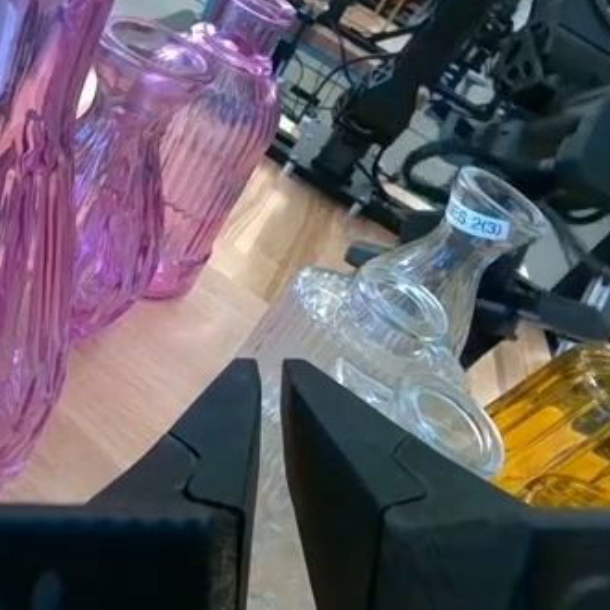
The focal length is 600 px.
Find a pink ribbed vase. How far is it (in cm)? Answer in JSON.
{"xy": [149, 65], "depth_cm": 17.4}
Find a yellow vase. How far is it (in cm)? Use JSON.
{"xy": [601, 423], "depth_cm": 19.4}
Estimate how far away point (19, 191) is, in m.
0.124
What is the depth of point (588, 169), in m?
0.330
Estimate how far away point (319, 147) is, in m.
0.873
